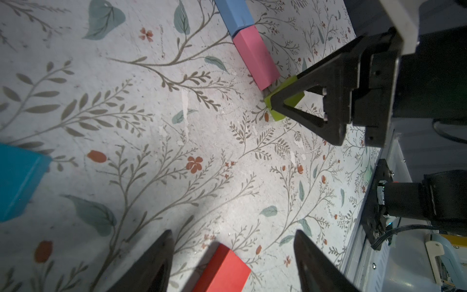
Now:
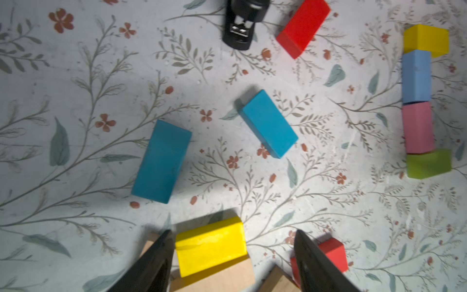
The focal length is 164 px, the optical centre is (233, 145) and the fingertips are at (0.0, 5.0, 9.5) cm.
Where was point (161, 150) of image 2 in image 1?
out of view
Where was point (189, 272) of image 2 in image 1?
out of view
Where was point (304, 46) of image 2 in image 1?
out of view
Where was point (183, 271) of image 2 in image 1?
out of view
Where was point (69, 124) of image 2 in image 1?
out of view
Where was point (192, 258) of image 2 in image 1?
out of view
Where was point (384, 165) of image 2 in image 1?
[244, 115]
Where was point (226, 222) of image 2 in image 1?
out of view
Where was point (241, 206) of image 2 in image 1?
out of view
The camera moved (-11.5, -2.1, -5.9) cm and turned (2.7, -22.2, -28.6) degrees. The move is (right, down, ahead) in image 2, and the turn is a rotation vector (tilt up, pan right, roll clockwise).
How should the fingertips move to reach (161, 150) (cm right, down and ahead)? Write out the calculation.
In image 1: out of view, so can't triangulate
Estimated depth: about 13.3 cm
Right of the camera = (x - centre x) * depth / focal length = (161 - 233) * 13.3 / 164 = -5.8 cm
Down from the camera = (y - centre y) * depth / focal length = (150 - 145) * 13.3 / 164 = 0.4 cm
Offset = (right, down, depth) - fingertips = (-5.8, 0.4, 13.3) - (0.0, 5.0, 9.5) = (-5.8, -4.6, 3.8) cm
Between the fingers? no
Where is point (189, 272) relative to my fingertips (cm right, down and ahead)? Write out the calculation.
In image 1: out of view, so can't triangulate
Estimated depth: about 13.8 cm
Right of the camera: about -3.7 cm
Down from the camera: about 10.0 cm
Offset = (right, down, depth) - fingertips = (-3.7, 10.0, 13.8) - (0.0, 5.0, 9.5) = (-3.7, 5.0, 4.3) cm
Between the fingers? no
